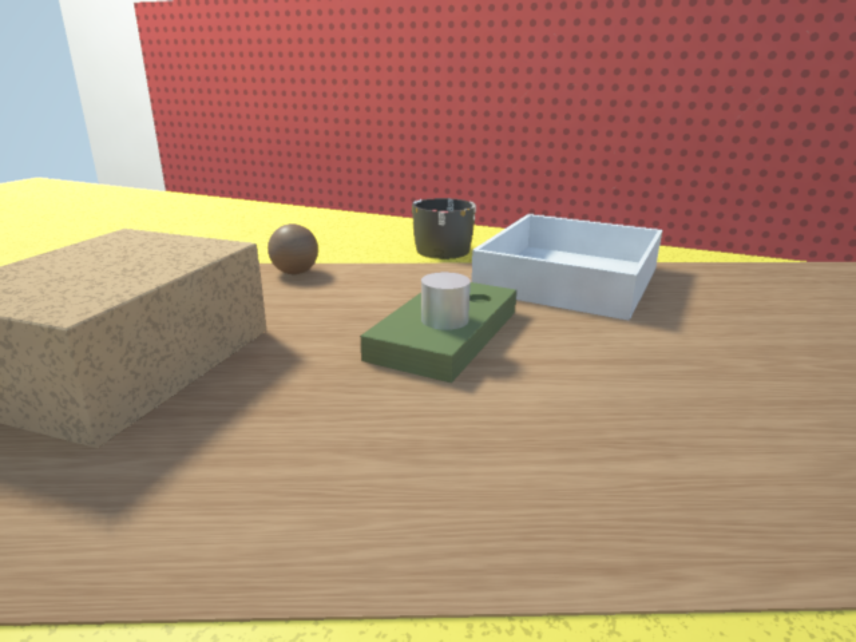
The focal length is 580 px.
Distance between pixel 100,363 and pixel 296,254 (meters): 0.209
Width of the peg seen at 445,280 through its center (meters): 0.028
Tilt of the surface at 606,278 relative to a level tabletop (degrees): 89
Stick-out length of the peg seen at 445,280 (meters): 0.025
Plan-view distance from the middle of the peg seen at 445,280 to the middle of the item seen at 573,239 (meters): 0.158
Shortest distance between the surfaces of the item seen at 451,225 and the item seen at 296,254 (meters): 0.090
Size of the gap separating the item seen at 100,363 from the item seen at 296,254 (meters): 0.084
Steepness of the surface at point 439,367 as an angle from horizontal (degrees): 90
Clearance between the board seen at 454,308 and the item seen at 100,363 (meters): 0.072
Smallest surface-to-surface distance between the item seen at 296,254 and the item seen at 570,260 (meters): 0.123
